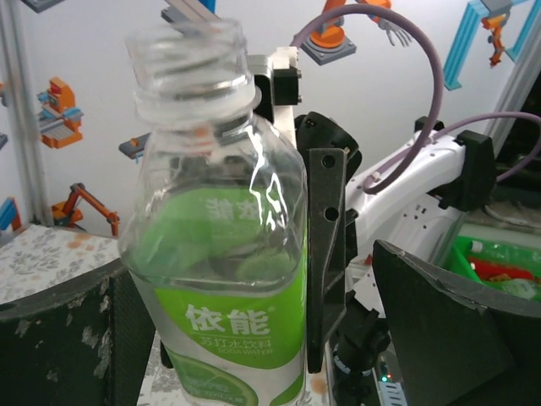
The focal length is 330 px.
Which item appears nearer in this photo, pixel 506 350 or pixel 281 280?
pixel 506 350

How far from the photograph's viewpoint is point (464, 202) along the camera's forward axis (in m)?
0.424

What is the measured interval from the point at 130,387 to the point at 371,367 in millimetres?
550

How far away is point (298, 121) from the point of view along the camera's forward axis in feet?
0.973

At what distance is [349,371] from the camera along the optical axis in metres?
0.560

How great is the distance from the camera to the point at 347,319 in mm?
526

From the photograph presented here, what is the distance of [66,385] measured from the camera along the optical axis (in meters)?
0.076

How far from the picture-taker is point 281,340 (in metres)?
0.106

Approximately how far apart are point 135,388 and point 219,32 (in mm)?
114

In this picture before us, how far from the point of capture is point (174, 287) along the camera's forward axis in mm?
89

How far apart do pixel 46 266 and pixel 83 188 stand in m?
0.225

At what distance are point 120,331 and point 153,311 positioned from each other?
0.038 feet

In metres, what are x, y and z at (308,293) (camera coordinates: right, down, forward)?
(0.019, 0.041, 0.151)

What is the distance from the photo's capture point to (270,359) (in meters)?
0.110

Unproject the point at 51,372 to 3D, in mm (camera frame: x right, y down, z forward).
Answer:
(-46, 36, 71)

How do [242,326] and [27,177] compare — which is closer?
[242,326]

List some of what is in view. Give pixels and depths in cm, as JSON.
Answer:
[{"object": "green-labelled bottle", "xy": [220, 279], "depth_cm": 8.6}]

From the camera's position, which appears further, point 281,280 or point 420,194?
point 420,194
